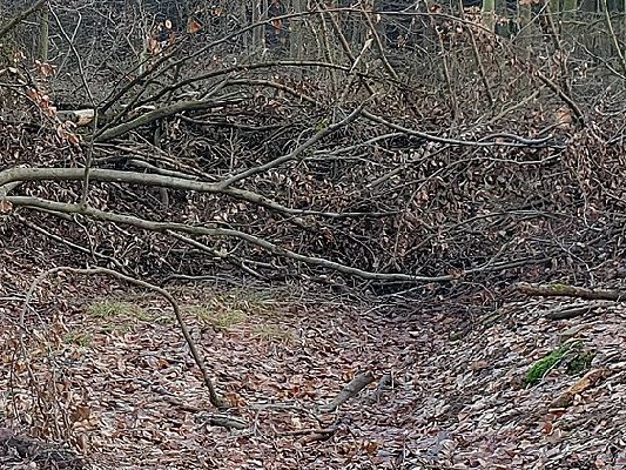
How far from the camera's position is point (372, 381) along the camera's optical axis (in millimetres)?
8658

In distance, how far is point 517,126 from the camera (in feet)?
39.1

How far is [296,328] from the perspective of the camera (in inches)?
398

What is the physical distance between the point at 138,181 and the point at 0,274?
4.83 ft

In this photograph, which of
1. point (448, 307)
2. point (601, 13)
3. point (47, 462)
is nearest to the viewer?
point (47, 462)

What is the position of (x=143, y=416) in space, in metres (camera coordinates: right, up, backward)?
(-0.82, -0.89, -7.53)

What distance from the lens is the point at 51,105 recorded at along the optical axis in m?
10.9

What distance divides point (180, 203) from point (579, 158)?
9.59 ft

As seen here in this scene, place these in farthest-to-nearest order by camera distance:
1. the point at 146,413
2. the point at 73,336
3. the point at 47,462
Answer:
the point at 73,336 → the point at 146,413 → the point at 47,462

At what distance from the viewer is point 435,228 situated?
1139 cm

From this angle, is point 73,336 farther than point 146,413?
Yes

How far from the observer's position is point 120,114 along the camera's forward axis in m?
12.2

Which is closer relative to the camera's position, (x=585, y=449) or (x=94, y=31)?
(x=585, y=449)

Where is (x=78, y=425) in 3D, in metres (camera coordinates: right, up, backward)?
(-1.04, -0.86, -6.84)

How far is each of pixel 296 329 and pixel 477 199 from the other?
2.10 m

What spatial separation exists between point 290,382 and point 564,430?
2269 mm

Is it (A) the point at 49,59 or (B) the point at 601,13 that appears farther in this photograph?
(B) the point at 601,13

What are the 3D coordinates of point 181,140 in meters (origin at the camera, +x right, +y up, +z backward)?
(-1.05, 0.76, -12.40)

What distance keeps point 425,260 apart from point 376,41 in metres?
2.37

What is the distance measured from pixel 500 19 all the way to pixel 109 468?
7.16 m

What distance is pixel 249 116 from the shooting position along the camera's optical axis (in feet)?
40.9

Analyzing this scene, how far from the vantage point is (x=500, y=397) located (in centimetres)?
767

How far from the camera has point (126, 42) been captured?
13.7 metres
